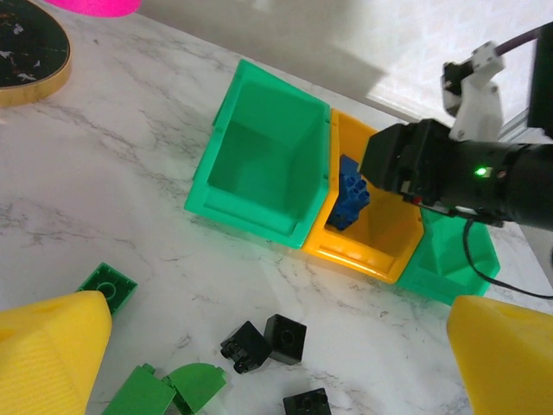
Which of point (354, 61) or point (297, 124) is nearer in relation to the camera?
point (297, 124)

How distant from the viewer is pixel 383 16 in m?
0.523

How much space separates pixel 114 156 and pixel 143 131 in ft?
0.153

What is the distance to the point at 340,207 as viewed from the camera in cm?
38.8

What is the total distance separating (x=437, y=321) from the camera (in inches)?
16.38

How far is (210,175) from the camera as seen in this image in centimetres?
36.8

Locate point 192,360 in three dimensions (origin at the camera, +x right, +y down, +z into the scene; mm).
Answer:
(-66, 123, 266)

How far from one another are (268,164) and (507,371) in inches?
14.31

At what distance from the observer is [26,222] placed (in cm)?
26.4

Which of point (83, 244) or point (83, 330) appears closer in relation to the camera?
point (83, 330)

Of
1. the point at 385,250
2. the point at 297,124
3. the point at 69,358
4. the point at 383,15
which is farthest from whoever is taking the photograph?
the point at 383,15

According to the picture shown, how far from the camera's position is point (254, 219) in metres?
0.323

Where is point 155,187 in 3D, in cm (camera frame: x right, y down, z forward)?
(-11.8, -1.9, 33.4)

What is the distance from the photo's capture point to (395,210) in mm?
408

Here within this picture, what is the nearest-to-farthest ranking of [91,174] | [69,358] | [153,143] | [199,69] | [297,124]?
[69,358], [91,174], [153,143], [297,124], [199,69]

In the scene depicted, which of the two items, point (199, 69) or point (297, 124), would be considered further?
point (199, 69)

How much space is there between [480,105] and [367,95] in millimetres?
403

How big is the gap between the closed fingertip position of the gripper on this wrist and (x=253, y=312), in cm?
22.8

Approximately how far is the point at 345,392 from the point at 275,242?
0.517ft

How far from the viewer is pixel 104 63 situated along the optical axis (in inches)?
15.25

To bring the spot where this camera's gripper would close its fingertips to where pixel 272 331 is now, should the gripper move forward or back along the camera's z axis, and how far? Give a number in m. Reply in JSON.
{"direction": "forward", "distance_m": 0.190}

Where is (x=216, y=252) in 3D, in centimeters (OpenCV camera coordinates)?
(-5.7, 4.4, 32.7)

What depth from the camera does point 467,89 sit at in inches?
10.55

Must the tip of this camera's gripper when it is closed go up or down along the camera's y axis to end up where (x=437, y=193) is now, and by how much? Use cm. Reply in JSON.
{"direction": "up", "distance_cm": 4.0}

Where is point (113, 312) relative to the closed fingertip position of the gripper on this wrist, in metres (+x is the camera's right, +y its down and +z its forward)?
(-0.116, 0.046, 0.143)

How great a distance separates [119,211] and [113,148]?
0.238ft

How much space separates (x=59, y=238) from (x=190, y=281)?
0.363ft
